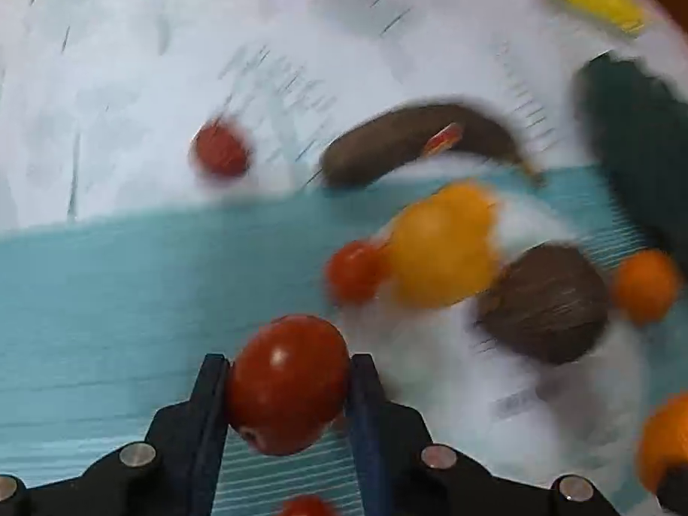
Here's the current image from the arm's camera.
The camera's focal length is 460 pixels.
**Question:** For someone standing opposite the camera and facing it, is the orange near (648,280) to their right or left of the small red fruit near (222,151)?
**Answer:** left

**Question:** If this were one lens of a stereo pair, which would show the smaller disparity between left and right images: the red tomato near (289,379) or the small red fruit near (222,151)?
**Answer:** the small red fruit

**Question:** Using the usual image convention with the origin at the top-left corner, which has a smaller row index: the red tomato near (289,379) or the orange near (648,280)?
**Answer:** the orange

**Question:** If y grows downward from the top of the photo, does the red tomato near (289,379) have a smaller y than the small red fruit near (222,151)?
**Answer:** no

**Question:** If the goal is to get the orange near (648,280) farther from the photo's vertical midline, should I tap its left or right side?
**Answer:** left

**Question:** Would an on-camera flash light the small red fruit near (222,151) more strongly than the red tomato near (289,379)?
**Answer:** no

